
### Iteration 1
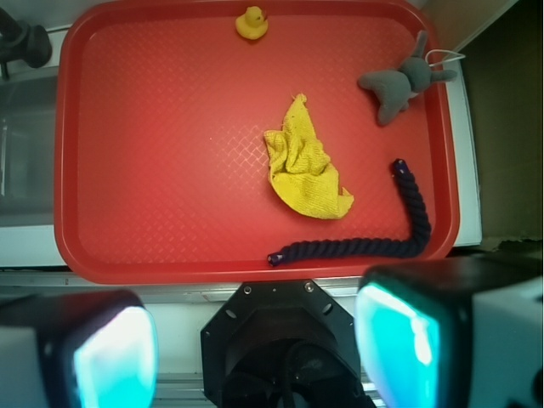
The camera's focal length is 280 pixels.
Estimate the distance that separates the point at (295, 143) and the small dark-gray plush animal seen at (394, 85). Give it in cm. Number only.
11.8
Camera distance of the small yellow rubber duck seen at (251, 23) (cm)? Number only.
28.6

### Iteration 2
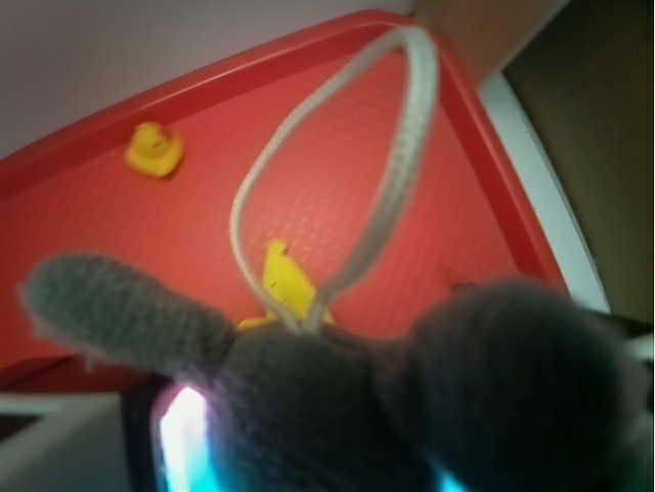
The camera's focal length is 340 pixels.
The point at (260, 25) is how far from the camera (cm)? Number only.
19.2
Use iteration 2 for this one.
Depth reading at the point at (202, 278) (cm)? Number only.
20.9
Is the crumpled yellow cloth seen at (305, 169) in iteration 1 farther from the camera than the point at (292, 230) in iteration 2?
yes
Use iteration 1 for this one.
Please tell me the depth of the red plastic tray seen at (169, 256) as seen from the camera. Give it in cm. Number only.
27.9
